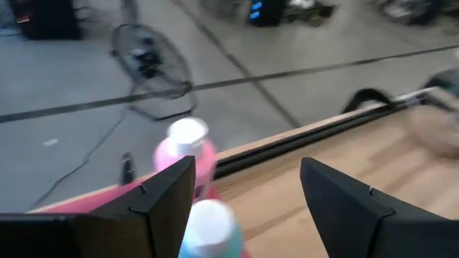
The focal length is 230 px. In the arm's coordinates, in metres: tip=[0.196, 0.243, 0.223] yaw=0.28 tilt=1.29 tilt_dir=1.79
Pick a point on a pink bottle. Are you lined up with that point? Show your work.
Pink bottle: pixel (187, 142)
Where the gripper would land if lowered straight down: (233, 224)
Gap right in the picture: about -0.036 m
Gap up in the picture: about 0.056 m
Picture right, in the arm's axes = (cos(yaw), sin(yaw)) = (cos(0.28), sin(0.28)) = (0.961, 0.276)
Picture up, in the arm's axes = (-sin(yaw), cos(yaw)) = (-0.276, 0.961)
Move = gap right * picture right + gap up * picture up = -0.036 * (0.961, 0.276) + 0.056 * (-0.276, 0.961) = (-0.050, 0.044) m
Goal = tip + move = (0.196, 0.243) + (-0.050, 0.044) = (0.146, 0.287) m
Length of the move = sqrt((-0.050)^2 + 0.044^2) = 0.067 m
Lined up (within 0.02 m)? 0.067 >= 0.02, so no
